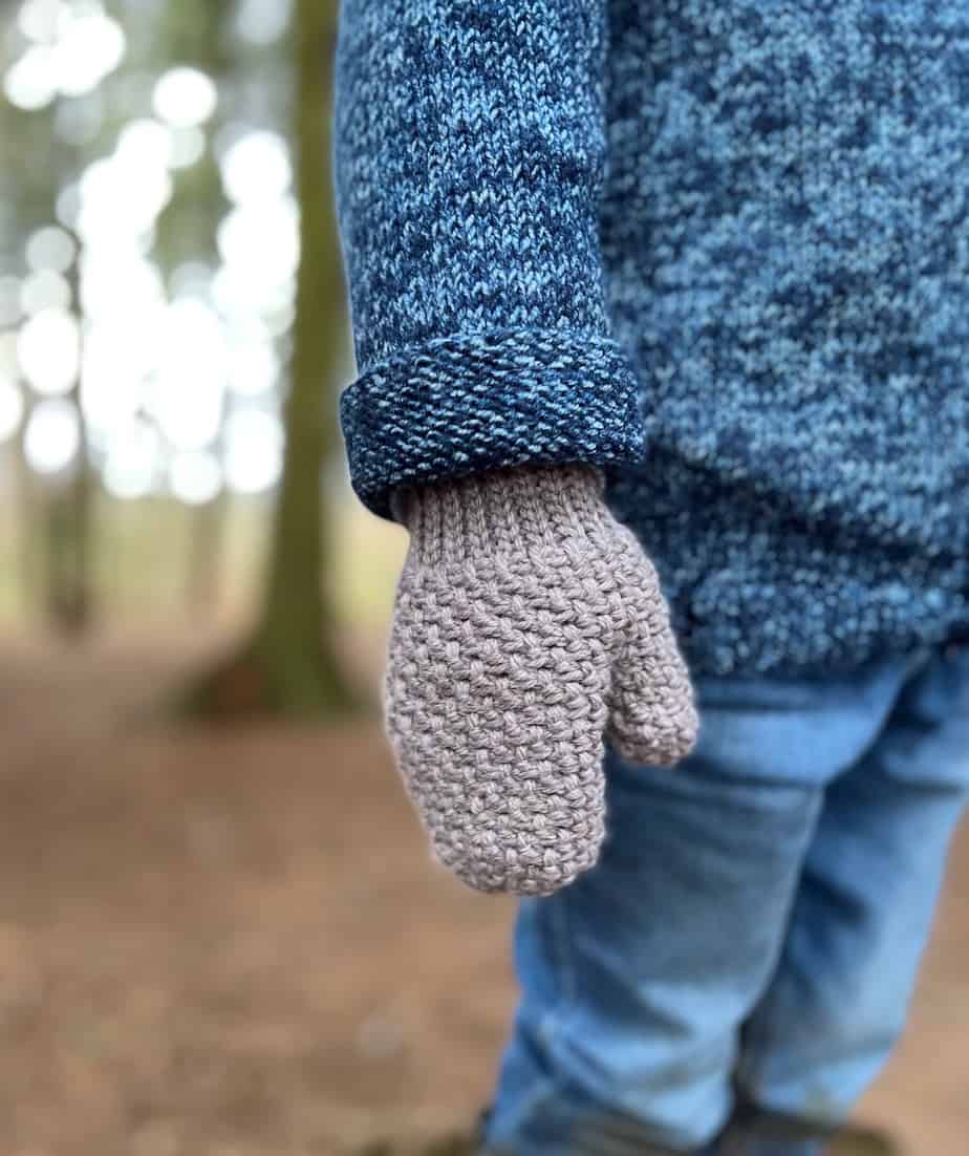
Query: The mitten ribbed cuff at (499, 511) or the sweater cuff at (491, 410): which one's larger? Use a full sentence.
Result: Setting the mitten ribbed cuff at (499, 511) against the sweater cuff at (491, 410), the bigger one is the sweater cuff.
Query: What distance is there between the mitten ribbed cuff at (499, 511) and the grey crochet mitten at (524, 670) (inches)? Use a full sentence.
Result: The vector from the mitten ribbed cuff at (499, 511) to the grey crochet mitten at (524, 670) has a length of 1.9 inches.
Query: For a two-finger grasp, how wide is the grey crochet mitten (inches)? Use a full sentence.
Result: In reality, the grey crochet mitten is 3.5 inches wide.
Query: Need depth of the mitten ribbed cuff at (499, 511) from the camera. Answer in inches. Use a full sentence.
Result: In this image, the depth of the mitten ribbed cuff at (499, 511) is roughly 20.6 inches.
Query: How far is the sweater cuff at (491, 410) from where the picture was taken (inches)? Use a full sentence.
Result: In camera coordinates, the sweater cuff at (491, 410) has a depth of 20.1 inches.
